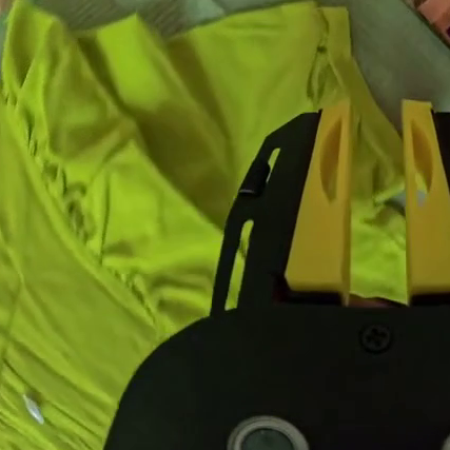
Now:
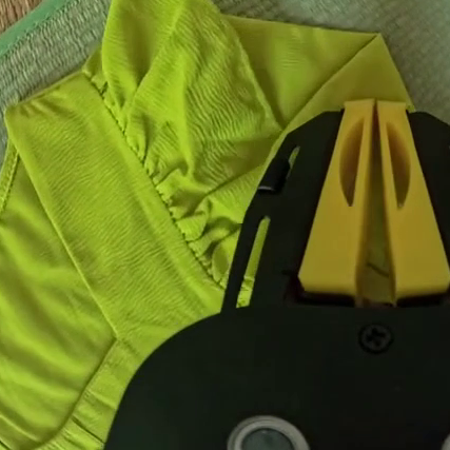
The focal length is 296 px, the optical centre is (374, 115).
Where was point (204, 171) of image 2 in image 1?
[62, 145]
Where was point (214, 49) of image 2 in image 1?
[61, 59]
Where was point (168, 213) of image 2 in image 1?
[44, 179]
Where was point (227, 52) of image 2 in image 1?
[70, 59]
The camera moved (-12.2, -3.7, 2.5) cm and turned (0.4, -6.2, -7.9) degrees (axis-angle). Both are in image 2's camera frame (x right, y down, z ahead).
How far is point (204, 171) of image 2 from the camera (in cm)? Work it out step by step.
Match in image 1: (62, 145)
Lens distortion: too large to triangulate
Estimated depth ≈ 14.1 cm
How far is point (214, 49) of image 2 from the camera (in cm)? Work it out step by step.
Match in image 1: (61, 59)
Lens distortion: too large to triangulate
Estimated depth ≈ 14.5 cm
